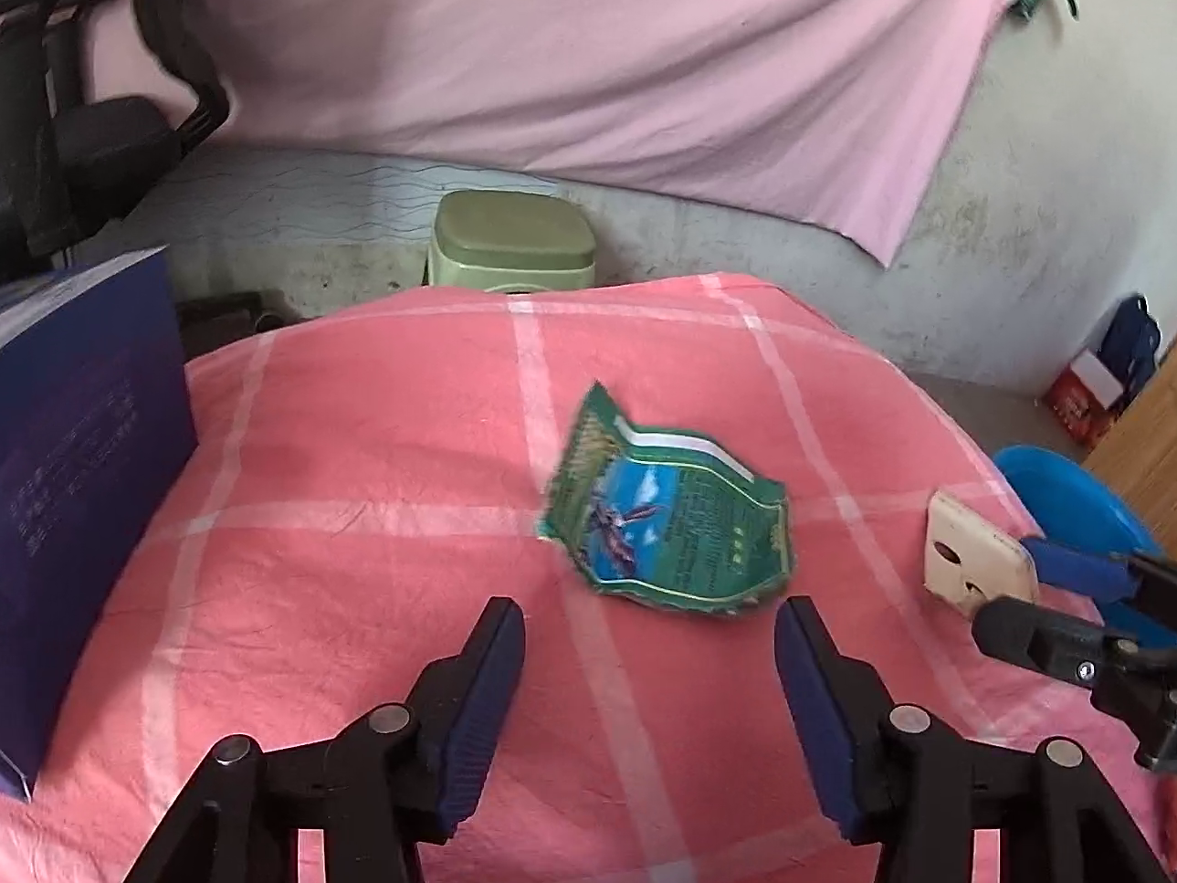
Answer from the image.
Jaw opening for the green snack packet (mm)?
about 69 millimeters

